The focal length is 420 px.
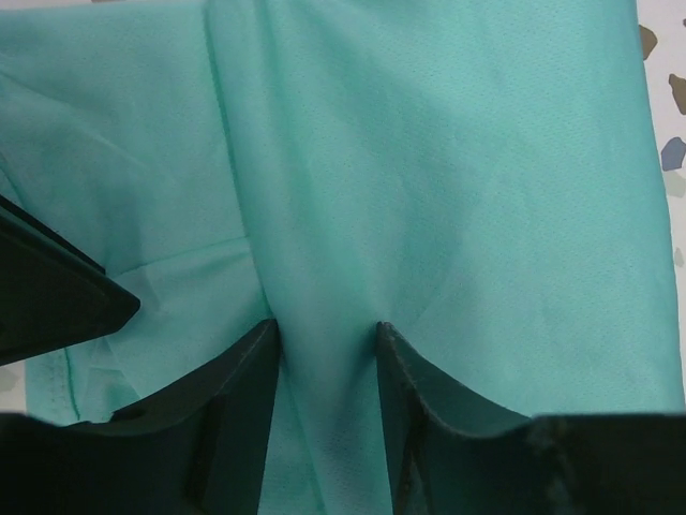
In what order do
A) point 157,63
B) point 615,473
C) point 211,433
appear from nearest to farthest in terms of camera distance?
point 615,473, point 211,433, point 157,63

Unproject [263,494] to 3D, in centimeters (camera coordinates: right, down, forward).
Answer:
(-3.1, 8.4, 15.0)

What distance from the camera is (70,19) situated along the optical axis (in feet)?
0.438

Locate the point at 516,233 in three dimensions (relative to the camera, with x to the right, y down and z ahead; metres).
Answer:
(0.060, -0.010, 0.149)

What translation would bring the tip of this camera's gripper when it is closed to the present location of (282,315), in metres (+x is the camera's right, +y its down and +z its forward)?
(-0.015, -0.005, -0.003)

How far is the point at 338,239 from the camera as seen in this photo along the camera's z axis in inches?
5.63

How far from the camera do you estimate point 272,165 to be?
140mm

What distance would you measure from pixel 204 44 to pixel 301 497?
0.163 m

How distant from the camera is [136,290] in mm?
142

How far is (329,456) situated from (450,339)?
6.1 cm

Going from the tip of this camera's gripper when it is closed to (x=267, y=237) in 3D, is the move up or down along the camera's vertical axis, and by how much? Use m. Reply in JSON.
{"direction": "up", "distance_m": 0.032}

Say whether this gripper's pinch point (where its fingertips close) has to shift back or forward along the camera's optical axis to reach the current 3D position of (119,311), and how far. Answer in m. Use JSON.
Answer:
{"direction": "back", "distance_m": 0.023}

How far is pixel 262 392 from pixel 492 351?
8.7 centimetres

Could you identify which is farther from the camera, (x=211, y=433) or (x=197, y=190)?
(x=197, y=190)

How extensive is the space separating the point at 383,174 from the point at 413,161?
11 millimetres

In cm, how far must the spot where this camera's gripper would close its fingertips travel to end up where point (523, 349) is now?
7.3

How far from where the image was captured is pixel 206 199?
0.472 ft

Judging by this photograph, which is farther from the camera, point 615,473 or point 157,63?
point 157,63

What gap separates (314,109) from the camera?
5.54 inches

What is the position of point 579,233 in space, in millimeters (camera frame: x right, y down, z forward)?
(83, -10, 150)

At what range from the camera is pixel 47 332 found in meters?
0.110

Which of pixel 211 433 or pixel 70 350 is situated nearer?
pixel 211 433

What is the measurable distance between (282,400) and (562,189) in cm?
12.6

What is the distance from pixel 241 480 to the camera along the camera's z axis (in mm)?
90

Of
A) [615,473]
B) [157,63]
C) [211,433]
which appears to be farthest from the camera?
[157,63]

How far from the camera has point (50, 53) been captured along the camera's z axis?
13.3 centimetres
